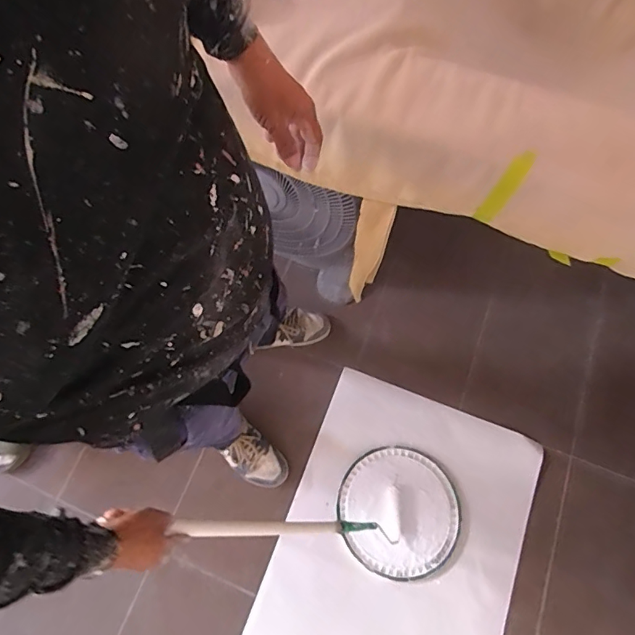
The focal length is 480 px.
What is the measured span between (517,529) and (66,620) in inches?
53.90

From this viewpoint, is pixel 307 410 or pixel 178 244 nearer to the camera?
pixel 178 244

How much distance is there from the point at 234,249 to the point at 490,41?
30.85 inches

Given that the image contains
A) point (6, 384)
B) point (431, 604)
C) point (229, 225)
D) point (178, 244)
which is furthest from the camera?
point (431, 604)

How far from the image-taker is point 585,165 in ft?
1.840

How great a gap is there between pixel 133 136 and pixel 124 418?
0.224 meters

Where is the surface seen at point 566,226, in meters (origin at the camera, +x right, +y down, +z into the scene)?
(0.318, -0.118, 0.617)

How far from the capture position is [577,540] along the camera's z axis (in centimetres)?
129.2

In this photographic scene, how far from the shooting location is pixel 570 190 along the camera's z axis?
1.832ft

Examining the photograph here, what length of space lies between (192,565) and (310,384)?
22.54 inches

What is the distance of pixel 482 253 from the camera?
54.16 inches

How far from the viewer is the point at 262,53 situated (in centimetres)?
46.3

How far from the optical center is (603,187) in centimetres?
54.7

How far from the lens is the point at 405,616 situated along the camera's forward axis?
1.197m

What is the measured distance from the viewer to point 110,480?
1.346 meters

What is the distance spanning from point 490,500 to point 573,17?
3.625ft

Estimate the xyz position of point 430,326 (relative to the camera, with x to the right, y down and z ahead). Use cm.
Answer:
(33.6, 2.5, 144.2)

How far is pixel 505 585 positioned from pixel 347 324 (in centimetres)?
78.0

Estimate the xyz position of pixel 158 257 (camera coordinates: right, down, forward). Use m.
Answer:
(-0.087, -0.033, 0.258)

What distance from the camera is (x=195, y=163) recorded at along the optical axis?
26.6 cm

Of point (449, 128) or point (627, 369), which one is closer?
point (449, 128)

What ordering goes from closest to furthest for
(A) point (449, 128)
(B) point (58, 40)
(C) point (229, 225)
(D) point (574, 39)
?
(B) point (58, 40), (C) point (229, 225), (A) point (449, 128), (D) point (574, 39)

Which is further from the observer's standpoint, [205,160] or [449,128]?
[449,128]
